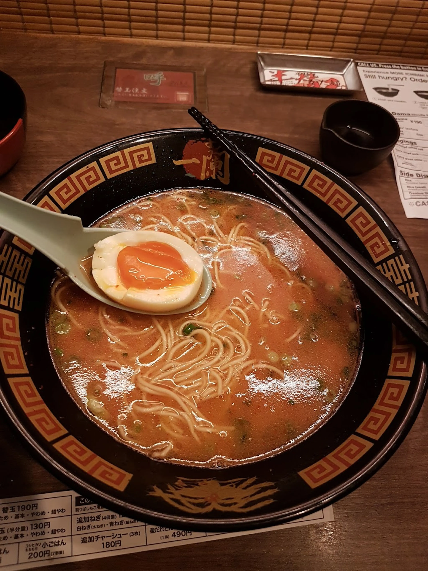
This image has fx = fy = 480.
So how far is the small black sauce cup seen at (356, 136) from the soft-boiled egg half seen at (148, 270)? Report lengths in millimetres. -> 183
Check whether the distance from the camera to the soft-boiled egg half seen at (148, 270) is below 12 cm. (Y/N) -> N.
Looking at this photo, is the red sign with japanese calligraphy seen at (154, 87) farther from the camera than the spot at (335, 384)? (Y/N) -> Y.
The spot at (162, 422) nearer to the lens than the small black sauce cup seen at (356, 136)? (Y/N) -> Y.
